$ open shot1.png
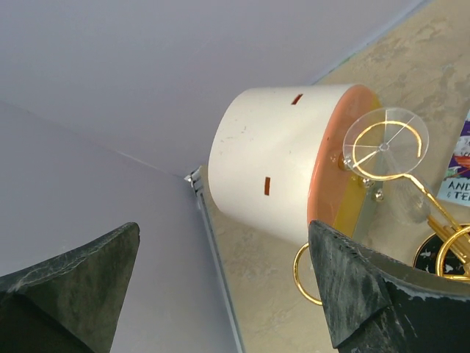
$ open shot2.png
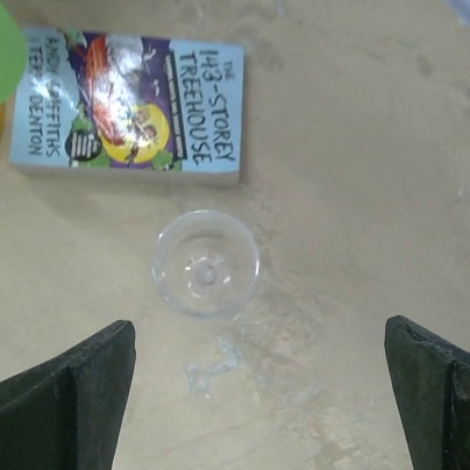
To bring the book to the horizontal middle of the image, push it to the right.
